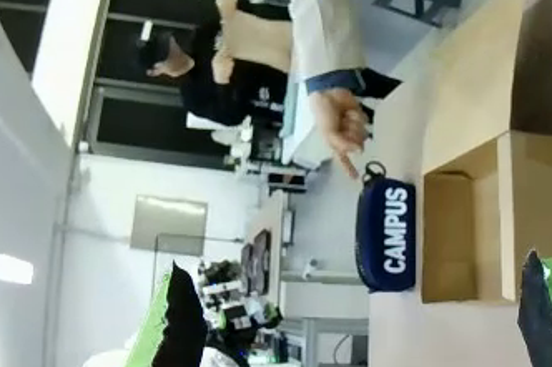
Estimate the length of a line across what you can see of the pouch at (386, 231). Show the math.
True size ≈ 20.5 cm
Opposite edges: (386, 176), (386, 291)
Size in the image = 291 - 176 = 115 px
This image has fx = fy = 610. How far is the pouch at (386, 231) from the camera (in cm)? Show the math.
Distance = focal length · true size / size in the image = 610 · 20.5 / 115 = 108.7 cm
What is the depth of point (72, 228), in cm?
559.7
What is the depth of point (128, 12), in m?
6.410
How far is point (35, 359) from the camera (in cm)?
451.9
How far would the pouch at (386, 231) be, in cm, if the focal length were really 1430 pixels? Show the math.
Distance = focal length · true size / size in the image = 1430 · 20.5 / 115 = 254.9 cm
